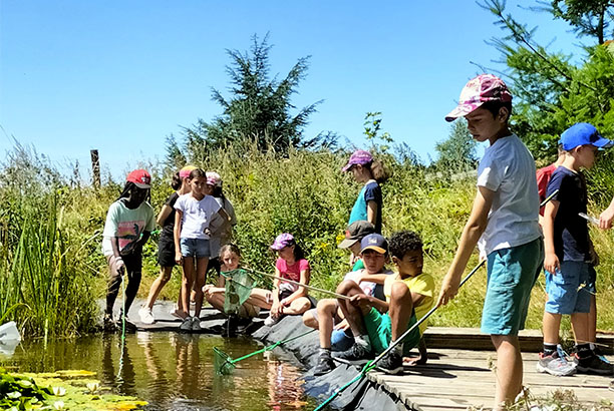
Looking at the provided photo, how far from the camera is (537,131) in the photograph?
908 cm

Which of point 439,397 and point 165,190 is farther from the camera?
point 165,190

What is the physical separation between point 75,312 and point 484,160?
4735mm

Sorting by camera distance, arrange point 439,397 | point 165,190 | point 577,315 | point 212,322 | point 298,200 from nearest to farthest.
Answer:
point 439,397
point 577,315
point 212,322
point 298,200
point 165,190

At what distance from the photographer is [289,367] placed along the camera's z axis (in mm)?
5746

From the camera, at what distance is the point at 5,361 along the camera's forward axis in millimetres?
5559

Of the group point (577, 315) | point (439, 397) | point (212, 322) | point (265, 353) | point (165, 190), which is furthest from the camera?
point (165, 190)

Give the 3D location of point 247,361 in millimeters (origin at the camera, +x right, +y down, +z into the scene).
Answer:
(-461, 1205, 5984)

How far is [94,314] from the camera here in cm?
714

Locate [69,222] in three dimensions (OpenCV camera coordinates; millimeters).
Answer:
(-2493, 174, 8141)

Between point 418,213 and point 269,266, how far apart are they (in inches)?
85.0

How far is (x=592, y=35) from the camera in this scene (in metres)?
9.66

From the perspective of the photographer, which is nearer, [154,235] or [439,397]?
[439,397]

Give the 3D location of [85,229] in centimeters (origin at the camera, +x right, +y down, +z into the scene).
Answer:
(-351, 37, 1228)

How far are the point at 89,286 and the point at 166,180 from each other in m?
6.22

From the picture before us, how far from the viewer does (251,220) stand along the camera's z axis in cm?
1077

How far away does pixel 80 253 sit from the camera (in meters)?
7.12

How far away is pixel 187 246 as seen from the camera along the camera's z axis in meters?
7.54

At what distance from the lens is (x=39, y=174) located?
6473mm

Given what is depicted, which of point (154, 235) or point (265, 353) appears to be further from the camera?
point (154, 235)

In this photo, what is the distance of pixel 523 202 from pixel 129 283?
16.8 feet

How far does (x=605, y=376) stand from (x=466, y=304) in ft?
8.09

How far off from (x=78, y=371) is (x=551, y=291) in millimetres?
3095
